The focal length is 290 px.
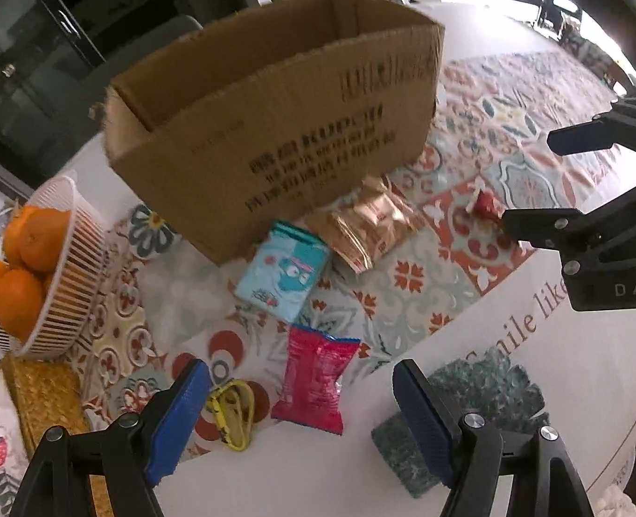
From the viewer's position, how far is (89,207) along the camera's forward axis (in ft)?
0.919

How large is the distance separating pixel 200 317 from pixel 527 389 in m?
0.280

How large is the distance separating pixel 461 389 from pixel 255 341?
6.47 inches

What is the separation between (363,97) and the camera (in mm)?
168

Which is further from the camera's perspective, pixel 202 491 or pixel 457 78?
pixel 457 78

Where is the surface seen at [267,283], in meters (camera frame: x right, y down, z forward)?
(-0.038, 0.018, 0.212)

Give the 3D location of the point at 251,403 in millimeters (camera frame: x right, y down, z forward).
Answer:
(-50, 111, 196)

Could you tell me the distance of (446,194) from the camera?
10.09 inches

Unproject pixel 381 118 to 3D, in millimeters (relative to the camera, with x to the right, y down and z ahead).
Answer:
(49, -106, 195)

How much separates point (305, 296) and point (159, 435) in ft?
0.507

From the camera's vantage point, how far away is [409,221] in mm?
231

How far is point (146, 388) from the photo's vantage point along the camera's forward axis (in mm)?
219

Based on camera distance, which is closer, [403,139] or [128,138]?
[128,138]

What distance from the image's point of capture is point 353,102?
0.168m

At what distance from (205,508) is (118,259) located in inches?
11.28

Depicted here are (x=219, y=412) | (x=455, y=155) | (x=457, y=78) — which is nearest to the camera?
(x=219, y=412)

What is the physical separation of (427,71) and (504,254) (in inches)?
6.71

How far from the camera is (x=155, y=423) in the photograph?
2.57 inches

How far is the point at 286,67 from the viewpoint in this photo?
12.6 centimetres

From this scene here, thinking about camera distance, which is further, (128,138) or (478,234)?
(478,234)

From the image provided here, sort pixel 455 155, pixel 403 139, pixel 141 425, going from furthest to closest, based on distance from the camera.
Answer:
pixel 455 155 > pixel 403 139 > pixel 141 425

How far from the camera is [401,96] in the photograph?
7.15 inches

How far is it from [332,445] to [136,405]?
0.193 meters
